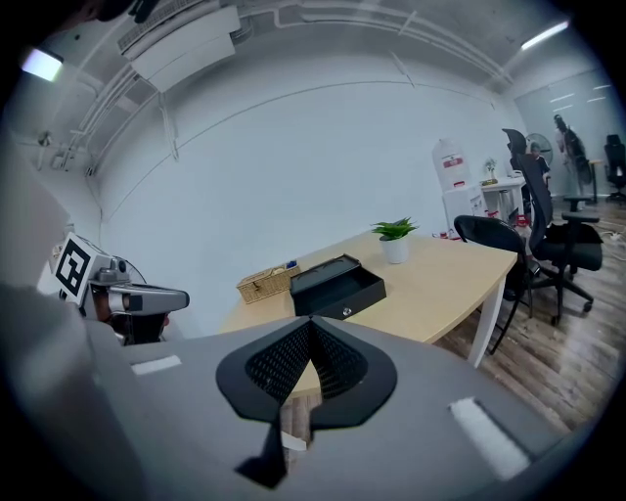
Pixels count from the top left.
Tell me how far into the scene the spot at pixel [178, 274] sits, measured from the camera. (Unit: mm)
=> 1132
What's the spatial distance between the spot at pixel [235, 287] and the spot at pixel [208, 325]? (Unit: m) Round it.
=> 0.61
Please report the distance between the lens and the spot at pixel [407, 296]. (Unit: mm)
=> 330
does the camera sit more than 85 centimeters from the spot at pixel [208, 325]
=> yep
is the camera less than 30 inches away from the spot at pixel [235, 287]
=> nope
